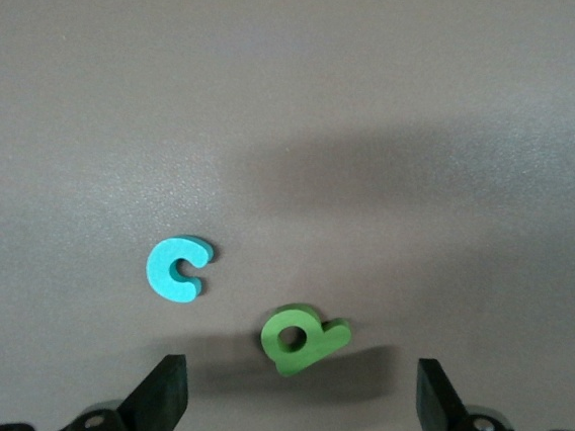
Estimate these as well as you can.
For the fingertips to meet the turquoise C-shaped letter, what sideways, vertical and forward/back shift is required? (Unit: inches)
Left 1.8 in, up 1.6 in and back 0.5 in

